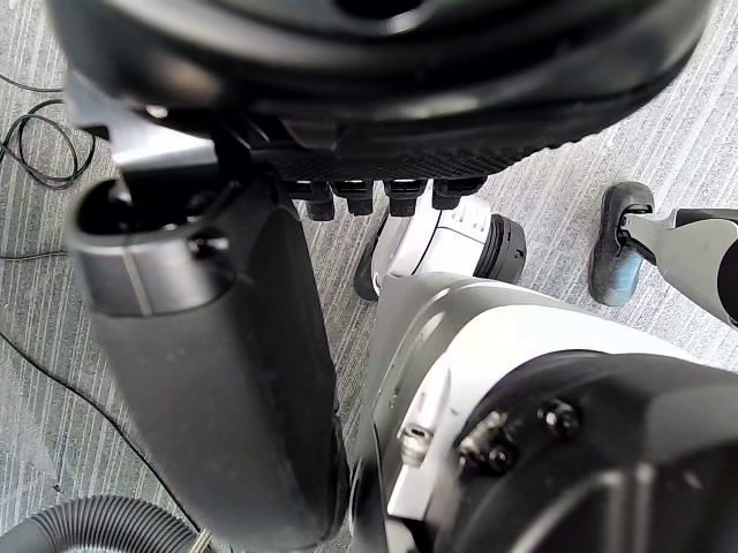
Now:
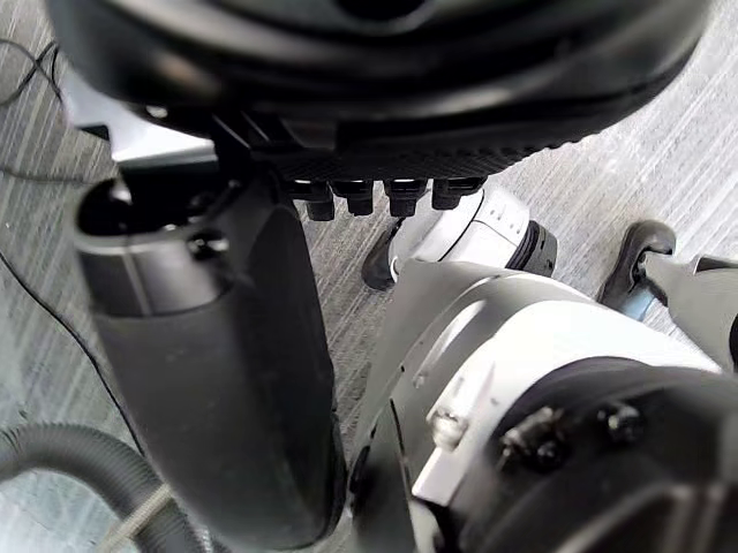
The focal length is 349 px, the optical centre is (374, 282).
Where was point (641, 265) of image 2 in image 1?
[624, 228]
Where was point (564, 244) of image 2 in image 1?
[545, 221]
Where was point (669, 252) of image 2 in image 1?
[648, 210]
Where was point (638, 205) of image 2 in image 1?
[609, 170]
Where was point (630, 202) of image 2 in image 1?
[600, 168]
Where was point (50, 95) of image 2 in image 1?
[22, 174]
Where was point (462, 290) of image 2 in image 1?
[424, 305]
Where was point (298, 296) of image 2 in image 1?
on the gripper
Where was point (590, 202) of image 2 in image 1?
[562, 175]
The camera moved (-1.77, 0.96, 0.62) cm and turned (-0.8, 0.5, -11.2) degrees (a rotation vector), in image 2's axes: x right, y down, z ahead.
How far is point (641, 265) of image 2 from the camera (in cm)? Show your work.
Same point in image 1: (624, 228)
Lens distortion: small
Corrected for the turn = (624, 228) rotated by (0.8, -0.5, 11.2) degrees = (626, 272)
Shift in x = 626 − 641 = -15 px
Pixels from centre = 626 − 374 = 252 px
Depth = (focal length × move right − pixels from centre × move ahead) ÷ shift = (349 × (-1.77) − 252 × 0.62) ÷ (-15) = (-617.73 − 156.24) ÷ (-15) = -773.97 ÷ (-15) = 51.6 cm
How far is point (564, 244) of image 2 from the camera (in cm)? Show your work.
Same point in image 1: (545, 221)
Lens distortion: small
Corrected for the turn = (545, 221) rotated by (0.8, -0.5, 11.2) degrees = (551, 250)
Shift in x = 551 − 564 = -13 px
Pixels from centre = 551 − 374 = 177 px
Depth = (focal length × move right − pixels from centre × move ahead) ÷ shift = (349 × (-1.77) − 177 × 0.62) ÷ (-13) = (-617.73 − 109.74) ÷ (-13) = -727.47 ÷ (-13) = 56.0 cm
